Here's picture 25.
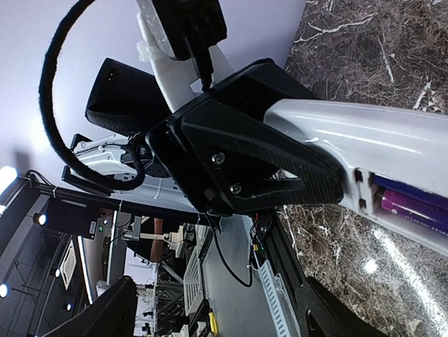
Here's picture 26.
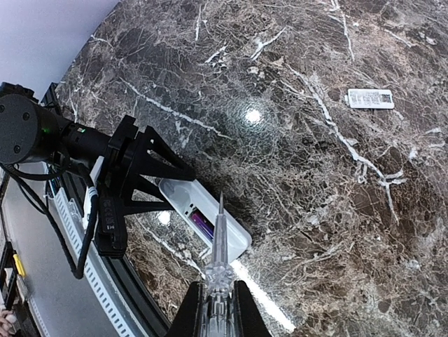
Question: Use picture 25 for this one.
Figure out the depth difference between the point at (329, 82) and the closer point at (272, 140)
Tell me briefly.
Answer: Looks like 29.2 cm.

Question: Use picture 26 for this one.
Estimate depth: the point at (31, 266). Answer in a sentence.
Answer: It's about 49.8 cm away.

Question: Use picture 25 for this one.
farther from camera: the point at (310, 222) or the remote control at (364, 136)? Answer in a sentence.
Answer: The point at (310, 222) lies farther out.

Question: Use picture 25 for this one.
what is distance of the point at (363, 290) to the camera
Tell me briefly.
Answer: 23.4 cm from the camera.

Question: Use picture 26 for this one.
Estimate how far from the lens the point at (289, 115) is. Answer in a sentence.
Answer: It's roughly 27.1 cm from the lens.

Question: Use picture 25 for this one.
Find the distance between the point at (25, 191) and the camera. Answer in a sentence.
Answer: I'd say 64.1 cm.

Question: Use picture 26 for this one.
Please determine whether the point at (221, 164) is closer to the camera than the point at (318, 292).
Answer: No.

